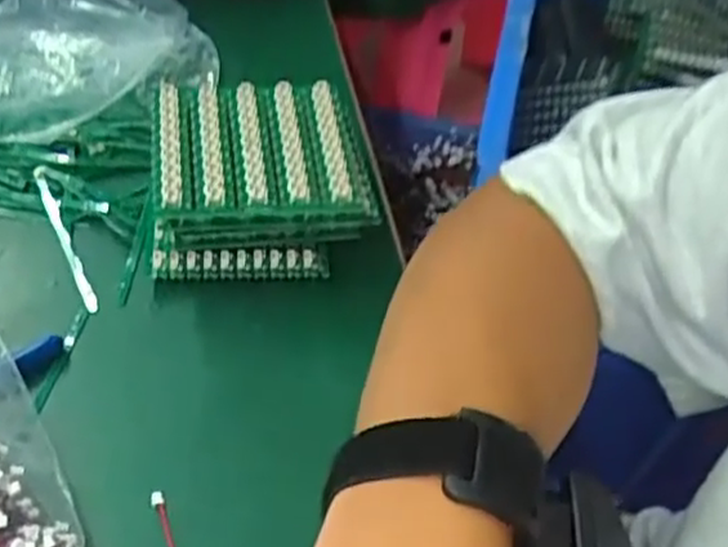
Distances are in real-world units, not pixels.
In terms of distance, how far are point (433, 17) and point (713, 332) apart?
49.90 inches

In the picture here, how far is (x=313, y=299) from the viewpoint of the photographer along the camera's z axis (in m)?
0.382

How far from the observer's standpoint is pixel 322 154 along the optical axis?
38.1cm

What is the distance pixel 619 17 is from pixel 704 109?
673 mm

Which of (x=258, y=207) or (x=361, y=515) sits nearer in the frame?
(x=361, y=515)

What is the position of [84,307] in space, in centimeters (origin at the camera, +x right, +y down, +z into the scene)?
(-12.4, 1.5, 36.5)

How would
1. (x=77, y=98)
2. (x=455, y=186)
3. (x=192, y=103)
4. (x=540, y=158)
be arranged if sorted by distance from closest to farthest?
(x=540, y=158) < (x=192, y=103) < (x=77, y=98) < (x=455, y=186)

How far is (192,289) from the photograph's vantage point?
1.226 ft

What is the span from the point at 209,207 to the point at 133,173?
8.8 centimetres

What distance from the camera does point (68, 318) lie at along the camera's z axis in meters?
0.362

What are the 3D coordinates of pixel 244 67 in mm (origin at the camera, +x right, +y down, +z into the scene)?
(-97, -166, 677)

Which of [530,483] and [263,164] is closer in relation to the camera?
[530,483]

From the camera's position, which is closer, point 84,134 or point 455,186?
point 84,134

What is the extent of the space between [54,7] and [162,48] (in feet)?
0.196

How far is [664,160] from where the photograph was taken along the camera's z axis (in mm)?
310

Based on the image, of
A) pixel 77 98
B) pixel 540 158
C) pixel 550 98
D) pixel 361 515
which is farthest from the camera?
pixel 550 98

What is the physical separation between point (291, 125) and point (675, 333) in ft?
0.596

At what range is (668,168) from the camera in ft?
1.011

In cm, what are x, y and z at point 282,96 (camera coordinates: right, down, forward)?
(-3.8, -8.3, 39.5)

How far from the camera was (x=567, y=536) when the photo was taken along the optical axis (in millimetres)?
265

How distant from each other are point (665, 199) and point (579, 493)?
10.5cm

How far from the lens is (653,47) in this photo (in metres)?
0.888

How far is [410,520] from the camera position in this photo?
234mm
